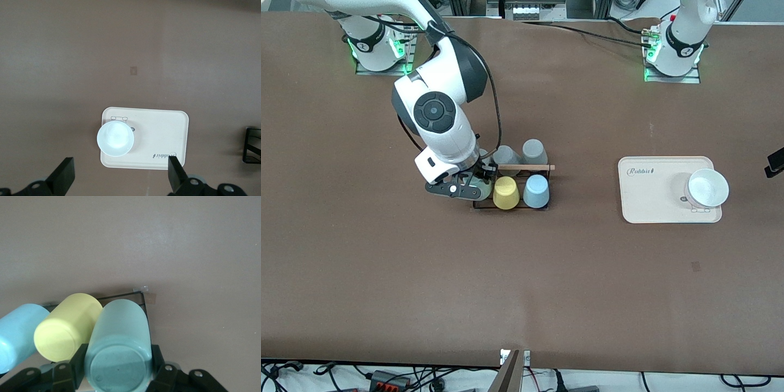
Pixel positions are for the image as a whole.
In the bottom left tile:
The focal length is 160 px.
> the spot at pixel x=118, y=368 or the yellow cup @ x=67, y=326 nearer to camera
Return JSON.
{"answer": "spot at pixel x=118, y=368"}
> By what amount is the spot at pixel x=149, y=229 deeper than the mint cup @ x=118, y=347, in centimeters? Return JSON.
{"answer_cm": 18.6}
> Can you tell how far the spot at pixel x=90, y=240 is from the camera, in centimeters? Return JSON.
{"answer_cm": 31.2}
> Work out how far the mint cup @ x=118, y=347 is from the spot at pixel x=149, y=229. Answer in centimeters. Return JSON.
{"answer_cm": 25.3}
